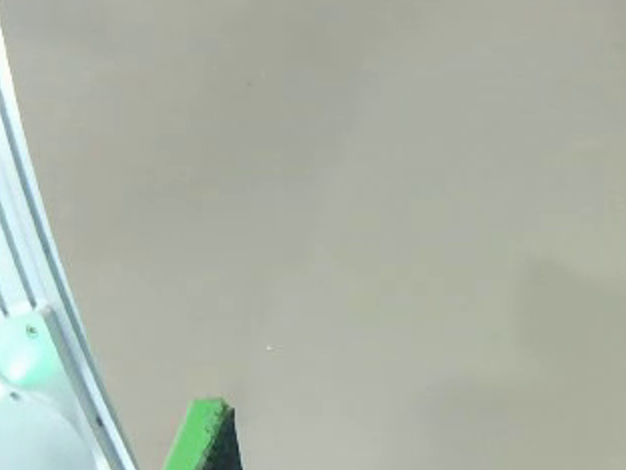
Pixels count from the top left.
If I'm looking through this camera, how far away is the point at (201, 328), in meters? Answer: 0.362 m.
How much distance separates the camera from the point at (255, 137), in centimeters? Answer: 33.3 cm.
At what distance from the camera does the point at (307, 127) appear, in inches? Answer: 12.9 in.
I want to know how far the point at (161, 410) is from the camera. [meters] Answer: 0.379 m.
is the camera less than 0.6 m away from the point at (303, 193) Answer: Yes.
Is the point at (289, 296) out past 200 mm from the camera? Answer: Yes.
